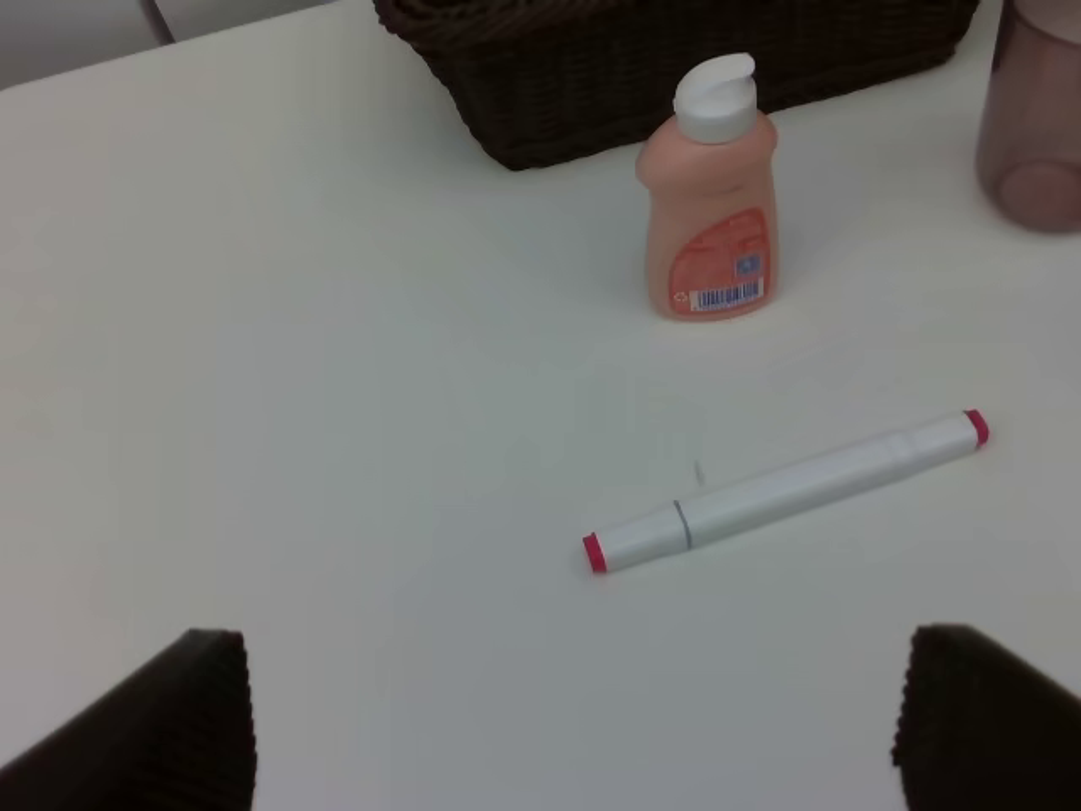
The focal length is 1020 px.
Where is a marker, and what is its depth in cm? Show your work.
Location: (784, 494)
Endpoints: (587, 557), (986, 424)
Size in pixels = √((986 − 587)² + (557 − 424)²) = 421 px
True size ≈ 15.6 cm
Depth = focal length × true size ÷ size in pixels = 1020 × 15.6 ÷ 421 = 37.8 cm
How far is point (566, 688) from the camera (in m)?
0.360
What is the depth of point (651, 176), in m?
0.385
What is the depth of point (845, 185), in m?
0.479
